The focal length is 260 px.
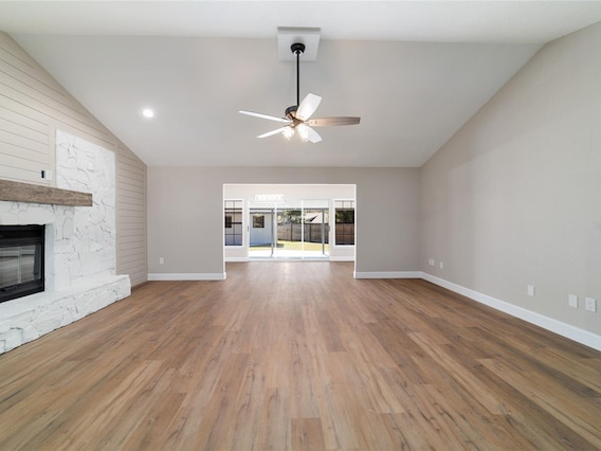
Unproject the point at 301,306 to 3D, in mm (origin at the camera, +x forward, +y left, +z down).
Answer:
(3981, -3, 1218)

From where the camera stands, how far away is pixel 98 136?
426 cm

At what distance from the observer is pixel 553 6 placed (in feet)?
8.10

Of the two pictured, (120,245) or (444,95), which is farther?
(120,245)

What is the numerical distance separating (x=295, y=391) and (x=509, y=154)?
13.0ft

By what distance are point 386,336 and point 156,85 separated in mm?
4382

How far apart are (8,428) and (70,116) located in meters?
3.83

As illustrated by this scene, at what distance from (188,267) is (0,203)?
3291 mm

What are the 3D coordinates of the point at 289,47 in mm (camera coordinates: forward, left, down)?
(2986, 129, -2014)

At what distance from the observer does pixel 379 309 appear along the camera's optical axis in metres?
3.84

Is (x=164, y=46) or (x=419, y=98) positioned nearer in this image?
(x=164, y=46)

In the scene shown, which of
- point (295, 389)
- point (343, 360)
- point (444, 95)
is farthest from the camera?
point (444, 95)

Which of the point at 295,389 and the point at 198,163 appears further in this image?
the point at 198,163

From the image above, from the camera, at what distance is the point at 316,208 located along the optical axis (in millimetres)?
9139

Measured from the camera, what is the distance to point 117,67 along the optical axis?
336 cm

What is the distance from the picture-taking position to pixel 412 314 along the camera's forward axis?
11.8 feet

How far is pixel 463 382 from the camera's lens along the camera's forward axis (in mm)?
2074

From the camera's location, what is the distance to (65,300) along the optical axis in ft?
10.4

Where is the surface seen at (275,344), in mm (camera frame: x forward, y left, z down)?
(2708, 258, 1221)

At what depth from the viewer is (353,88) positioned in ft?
12.4

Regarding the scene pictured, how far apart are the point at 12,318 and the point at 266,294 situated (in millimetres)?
3074

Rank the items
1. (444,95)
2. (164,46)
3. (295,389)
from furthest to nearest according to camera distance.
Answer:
(444,95)
(164,46)
(295,389)

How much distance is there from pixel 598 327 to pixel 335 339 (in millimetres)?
2547
